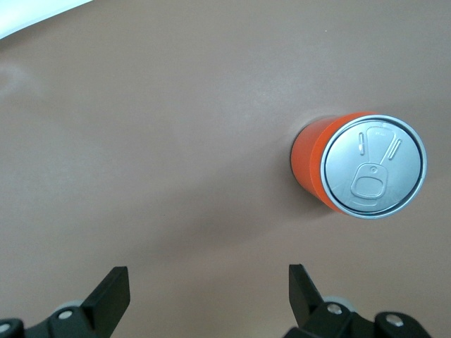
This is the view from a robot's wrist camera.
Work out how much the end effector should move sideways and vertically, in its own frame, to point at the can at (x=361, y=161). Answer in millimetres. Shift 223mm right and 42mm up.
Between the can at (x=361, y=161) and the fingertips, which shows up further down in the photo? In the photo, the fingertips appear further down.
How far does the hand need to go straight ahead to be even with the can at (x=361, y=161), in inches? I'd say 10.5in.
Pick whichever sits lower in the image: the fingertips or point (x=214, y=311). In the image, point (x=214, y=311) appears lower than the fingertips.
